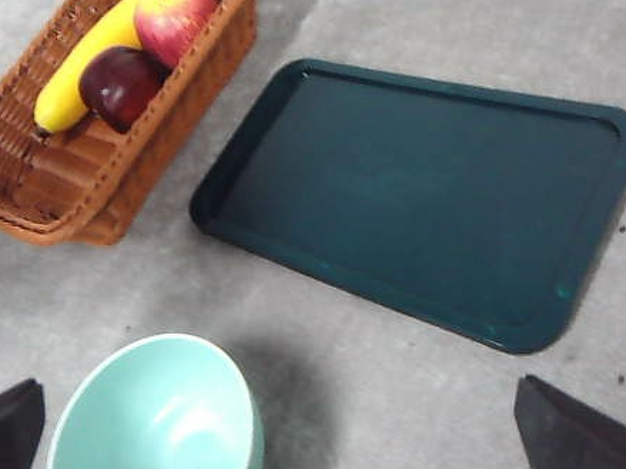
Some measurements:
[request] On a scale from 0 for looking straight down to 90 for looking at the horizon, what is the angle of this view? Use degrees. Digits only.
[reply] 37
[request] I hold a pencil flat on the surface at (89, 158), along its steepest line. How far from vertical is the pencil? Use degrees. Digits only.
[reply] 88
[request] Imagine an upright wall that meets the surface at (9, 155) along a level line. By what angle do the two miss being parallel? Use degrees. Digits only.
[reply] 29
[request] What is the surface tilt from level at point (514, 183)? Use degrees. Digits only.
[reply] 1
